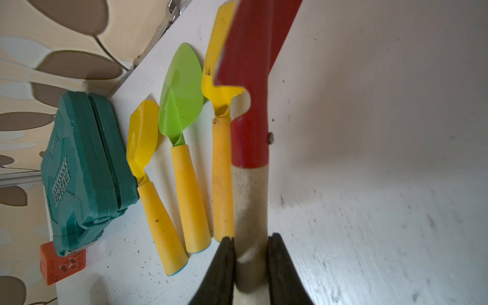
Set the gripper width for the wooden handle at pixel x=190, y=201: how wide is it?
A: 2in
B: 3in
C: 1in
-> C
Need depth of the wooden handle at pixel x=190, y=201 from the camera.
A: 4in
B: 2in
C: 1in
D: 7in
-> D
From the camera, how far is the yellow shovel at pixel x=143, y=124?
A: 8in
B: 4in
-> A
